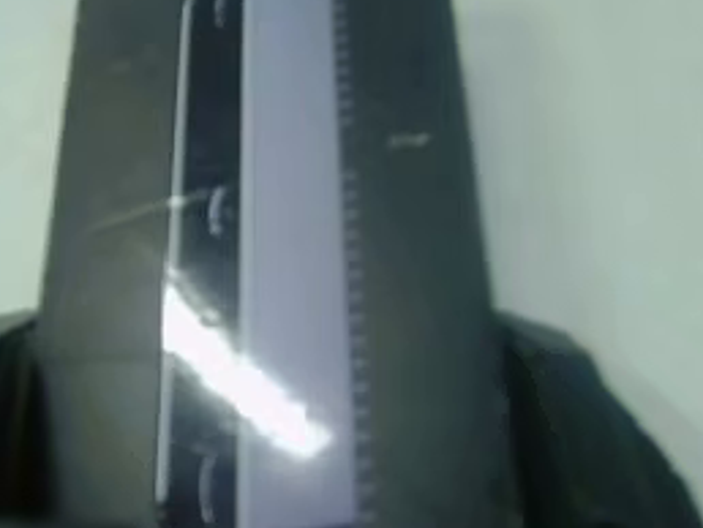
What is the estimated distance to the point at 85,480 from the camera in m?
0.08

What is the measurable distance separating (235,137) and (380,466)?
0.05m

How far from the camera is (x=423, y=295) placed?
0.305 ft

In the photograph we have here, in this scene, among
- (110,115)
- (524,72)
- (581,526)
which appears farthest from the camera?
(524,72)

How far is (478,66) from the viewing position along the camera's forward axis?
139 mm

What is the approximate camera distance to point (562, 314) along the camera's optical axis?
0.386 ft

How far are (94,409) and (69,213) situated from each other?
0.089 ft

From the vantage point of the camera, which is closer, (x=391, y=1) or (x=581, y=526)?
(x=581, y=526)

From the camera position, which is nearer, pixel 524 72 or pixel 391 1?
pixel 391 1

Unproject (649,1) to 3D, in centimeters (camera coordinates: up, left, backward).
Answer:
(4.1, -4.7, -14.2)

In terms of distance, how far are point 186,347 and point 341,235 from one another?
0.074ft

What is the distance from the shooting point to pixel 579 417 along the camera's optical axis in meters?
0.09

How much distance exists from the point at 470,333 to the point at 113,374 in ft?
0.13

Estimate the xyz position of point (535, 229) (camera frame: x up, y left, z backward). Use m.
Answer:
(0.005, -0.027, -0.124)

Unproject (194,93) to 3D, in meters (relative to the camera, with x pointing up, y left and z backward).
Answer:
(0.022, 0.020, -0.107)

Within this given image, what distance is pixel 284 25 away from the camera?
4.42 inches

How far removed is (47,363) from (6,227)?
0.05m

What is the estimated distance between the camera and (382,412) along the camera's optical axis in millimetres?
86

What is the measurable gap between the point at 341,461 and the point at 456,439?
1.2 centimetres

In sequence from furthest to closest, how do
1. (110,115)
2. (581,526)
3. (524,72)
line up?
(524,72)
(110,115)
(581,526)

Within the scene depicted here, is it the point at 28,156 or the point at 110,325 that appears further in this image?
the point at 28,156

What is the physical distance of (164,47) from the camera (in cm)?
11.1

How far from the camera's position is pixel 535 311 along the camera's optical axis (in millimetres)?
118
